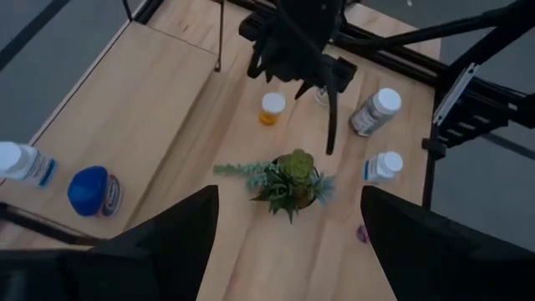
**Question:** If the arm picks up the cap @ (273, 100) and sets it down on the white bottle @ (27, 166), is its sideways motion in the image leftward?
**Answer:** yes

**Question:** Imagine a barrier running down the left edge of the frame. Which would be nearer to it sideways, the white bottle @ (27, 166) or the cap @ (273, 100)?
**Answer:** the white bottle

